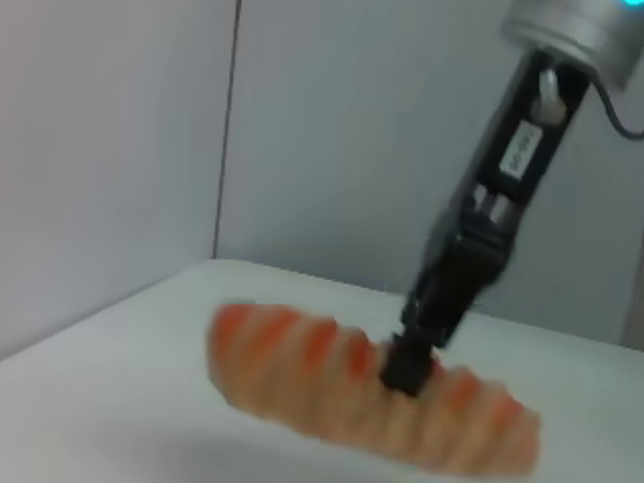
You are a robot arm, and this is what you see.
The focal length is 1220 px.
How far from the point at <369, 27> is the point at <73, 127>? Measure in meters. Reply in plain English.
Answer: The direct distance between the point at <73, 127> and the point at <369, 27> works out to 0.244 m.
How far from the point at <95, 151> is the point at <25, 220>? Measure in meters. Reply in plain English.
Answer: The direct distance between the point at <25, 220> and the point at <95, 151> works out to 0.070 m.
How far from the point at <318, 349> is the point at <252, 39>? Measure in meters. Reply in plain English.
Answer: The direct distance between the point at <252, 39> and the point at <318, 349> works out to 0.423 m.
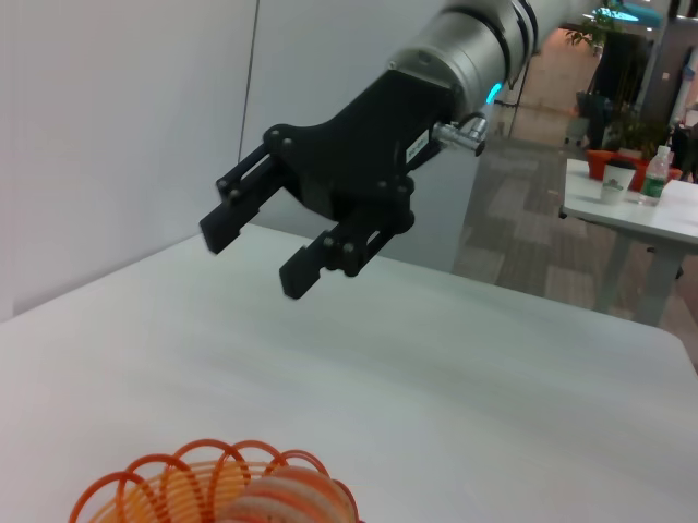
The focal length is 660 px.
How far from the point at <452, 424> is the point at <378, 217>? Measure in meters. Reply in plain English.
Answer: The direct distance between the point at <378, 217> and the point at <452, 424> works out to 0.248 m.
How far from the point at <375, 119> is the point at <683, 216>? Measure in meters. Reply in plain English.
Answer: The direct distance between the point at <683, 216> and the point at <375, 119> works out to 1.638 m.
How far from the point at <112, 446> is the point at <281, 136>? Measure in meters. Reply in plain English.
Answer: The direct distance between the point at <281, 136> and the point at <112, 446> works out to 0.225 m.
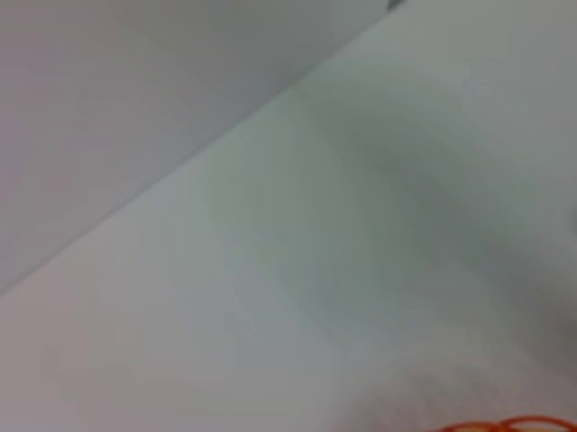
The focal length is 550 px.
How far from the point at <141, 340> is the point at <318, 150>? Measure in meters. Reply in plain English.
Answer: The direct distance between the point at <318, 150> and the point at <141, 340> works out to 0.180 m.
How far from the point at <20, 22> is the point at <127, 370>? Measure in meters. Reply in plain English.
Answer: The direct distance between the point at <127, 370> and the point at <20, 22> works out to 0.200 m.
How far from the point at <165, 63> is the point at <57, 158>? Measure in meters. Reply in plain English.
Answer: The direct distance between the point at <57, 158> and the point at <165, 63> works out to 0.082 m.
